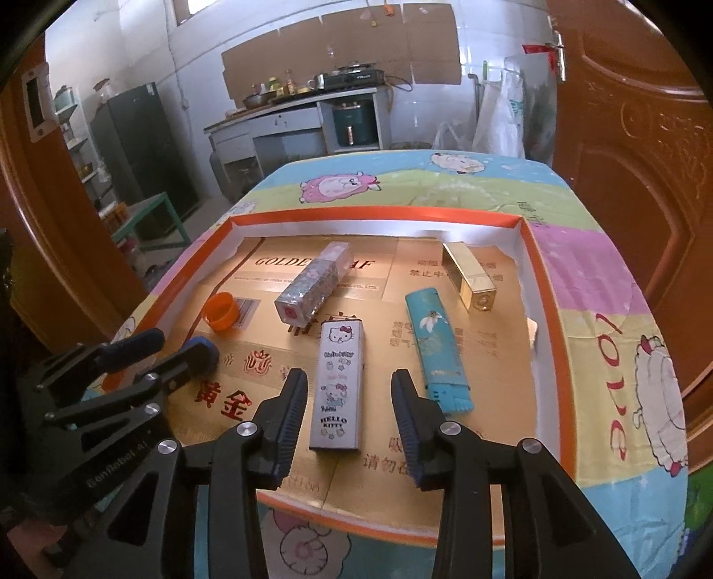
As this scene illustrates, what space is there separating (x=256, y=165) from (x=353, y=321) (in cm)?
193.7

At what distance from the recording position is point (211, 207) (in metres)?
2.236

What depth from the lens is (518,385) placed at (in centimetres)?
13.1

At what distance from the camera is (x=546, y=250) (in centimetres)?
20.8

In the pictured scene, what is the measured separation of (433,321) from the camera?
0.508ft

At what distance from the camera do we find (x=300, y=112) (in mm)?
1280

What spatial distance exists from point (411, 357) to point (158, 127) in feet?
9.515

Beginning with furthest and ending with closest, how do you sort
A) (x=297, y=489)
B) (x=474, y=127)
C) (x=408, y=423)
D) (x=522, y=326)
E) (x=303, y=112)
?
(x=474, y=127) > (x=303, y=112) > (x=522, y=326) > (x=297, y=489) > (x=408, y=423)

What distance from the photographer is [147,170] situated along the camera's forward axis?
67.90 inches

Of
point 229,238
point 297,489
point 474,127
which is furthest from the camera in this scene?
point 474,127

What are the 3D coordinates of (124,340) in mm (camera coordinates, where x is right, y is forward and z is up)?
(-152, 136, -24)

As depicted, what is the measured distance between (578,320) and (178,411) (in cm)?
29.8

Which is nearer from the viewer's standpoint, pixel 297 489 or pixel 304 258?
pixel 297 489

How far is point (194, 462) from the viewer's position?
6.2 centimetres

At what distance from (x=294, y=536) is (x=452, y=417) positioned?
0.339ft

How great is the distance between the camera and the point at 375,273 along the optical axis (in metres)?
0.212

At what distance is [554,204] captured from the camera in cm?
26.6

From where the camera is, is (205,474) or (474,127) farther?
(474,127)

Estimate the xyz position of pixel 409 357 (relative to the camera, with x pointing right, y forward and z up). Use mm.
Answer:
(34, 157, -31)

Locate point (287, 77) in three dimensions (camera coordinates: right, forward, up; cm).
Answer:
(-48.0, 148.5, 169.8)

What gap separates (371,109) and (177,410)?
5.535 feet

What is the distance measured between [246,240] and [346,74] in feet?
4.605

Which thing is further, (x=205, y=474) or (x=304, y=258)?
(x=304, y=258)
